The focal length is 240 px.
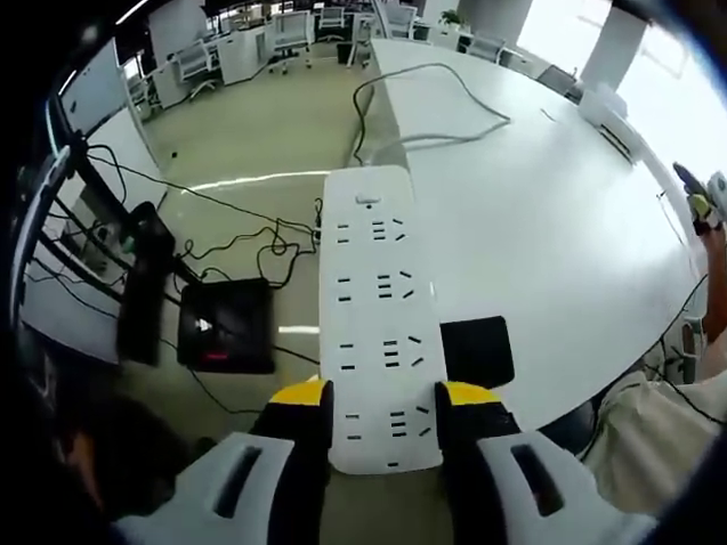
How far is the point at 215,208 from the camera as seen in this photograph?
1123mm

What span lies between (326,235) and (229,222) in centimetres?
115.1

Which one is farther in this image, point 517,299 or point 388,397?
point 517,299

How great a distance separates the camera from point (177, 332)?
78.9 centimetres

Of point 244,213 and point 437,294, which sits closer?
point 437,294

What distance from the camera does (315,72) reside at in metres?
2.11

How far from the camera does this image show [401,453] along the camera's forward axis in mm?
102

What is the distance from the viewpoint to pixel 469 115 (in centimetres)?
29.5

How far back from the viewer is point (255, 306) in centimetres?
84.4

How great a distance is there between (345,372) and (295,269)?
91.0 cm

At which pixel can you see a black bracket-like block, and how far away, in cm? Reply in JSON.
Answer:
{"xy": [477, 351], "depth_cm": 14.1}

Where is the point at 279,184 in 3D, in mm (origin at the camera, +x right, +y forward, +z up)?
(-470, 1201, 482)

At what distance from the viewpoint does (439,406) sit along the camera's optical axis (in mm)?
101

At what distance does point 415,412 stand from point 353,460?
0.04 meters

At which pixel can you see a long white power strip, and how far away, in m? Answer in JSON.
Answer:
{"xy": [380, 318], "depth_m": 0.139}

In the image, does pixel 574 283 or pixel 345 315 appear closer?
pixel 345 315

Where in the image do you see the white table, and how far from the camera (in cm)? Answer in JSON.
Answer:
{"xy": [558, 228], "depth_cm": 20.5}

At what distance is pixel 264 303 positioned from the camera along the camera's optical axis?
859 mm

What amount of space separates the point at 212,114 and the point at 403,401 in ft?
9.06

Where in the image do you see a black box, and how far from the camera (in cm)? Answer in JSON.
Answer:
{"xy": [224, 326], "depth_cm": 79.9}

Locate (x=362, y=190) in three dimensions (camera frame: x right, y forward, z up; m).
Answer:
(-0.001, 0.182, 0.064)
